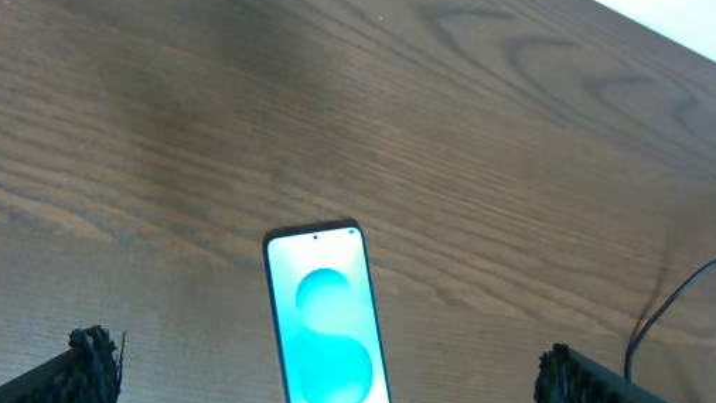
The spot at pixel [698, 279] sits 51 centimeters from the camera.
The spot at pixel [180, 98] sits 31 centimeters from the camera.
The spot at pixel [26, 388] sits 7 centimeters from the camera.
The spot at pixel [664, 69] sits 55 centimeters from the camera.
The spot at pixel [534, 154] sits 44 centimeters from the camera.
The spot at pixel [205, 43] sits 33 centimeters from the camera.
